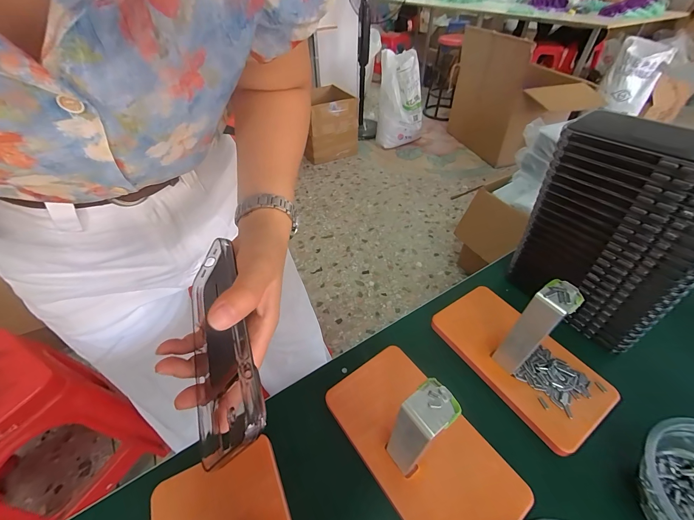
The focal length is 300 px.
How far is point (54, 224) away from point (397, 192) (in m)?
1.802

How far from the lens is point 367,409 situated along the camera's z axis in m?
0.296

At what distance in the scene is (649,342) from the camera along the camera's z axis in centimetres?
42.5

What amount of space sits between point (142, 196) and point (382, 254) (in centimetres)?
127.5

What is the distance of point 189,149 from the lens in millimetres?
253

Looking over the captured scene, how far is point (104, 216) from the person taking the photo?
31.6 cm

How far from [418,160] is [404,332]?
2.112m

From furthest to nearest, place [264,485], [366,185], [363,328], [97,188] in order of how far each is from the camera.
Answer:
[366,185] → [363,328] → [264,485] → [97,188]

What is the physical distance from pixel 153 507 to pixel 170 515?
0.017 m

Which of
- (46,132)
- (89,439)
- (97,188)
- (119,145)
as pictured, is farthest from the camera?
(89,439)

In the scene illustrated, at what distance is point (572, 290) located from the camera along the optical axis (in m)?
0.252

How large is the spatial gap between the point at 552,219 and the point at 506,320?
0.130m

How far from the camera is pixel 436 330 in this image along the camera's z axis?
0.369 meters

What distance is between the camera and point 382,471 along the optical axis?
0.264 meters

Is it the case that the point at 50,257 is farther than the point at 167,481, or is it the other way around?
the point at 50,257

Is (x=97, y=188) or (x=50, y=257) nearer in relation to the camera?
(x=97, y=188)

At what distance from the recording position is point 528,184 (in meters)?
1.167

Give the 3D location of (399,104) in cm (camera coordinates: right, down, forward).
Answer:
(38.5, -115.3, 223.4)

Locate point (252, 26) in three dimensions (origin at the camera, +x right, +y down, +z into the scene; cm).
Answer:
(-6.4, -15.9, 20.4)

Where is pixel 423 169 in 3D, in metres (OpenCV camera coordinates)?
(0.553, -0.661, 2.189)

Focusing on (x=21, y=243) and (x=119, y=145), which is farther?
(x=21, y=243)

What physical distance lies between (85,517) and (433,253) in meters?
1.471

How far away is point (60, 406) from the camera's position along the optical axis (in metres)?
0.712
